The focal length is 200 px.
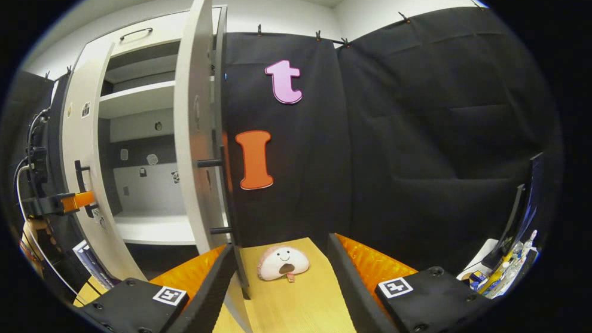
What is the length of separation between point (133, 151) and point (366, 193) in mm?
822

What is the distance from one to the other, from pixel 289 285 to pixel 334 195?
17.43 inches

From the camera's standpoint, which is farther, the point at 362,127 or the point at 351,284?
the point at 362,127

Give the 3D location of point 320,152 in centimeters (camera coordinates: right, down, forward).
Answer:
(9.2, -6.0, 70.2)

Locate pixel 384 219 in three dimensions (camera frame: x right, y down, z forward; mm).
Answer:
(367, 244, 705)

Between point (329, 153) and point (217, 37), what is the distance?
582 mm

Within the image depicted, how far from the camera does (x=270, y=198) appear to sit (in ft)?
2.049

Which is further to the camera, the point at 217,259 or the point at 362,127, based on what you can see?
the point at 362,127

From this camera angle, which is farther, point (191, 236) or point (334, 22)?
point (334, 22)

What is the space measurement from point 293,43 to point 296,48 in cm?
3.0

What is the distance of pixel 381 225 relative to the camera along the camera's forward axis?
71.5 centimetres

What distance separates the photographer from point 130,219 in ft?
0.934

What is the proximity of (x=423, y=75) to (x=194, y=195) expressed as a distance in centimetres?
75.4

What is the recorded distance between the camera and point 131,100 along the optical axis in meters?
0.229

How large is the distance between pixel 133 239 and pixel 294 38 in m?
0.898

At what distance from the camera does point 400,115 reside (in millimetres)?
622

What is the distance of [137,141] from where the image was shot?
1.102 feet

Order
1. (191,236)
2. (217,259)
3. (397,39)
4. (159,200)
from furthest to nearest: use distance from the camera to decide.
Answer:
1. (397,39)
2. (159,200)
3. (191,236)
4. (217,259)

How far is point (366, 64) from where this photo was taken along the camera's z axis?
0.688 m

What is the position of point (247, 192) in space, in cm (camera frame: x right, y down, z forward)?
(-15.4, 9.6, 59.0)

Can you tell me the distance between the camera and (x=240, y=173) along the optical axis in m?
0.576

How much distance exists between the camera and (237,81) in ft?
1.810

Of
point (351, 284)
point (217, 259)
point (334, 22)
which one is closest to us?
point (351, 284)
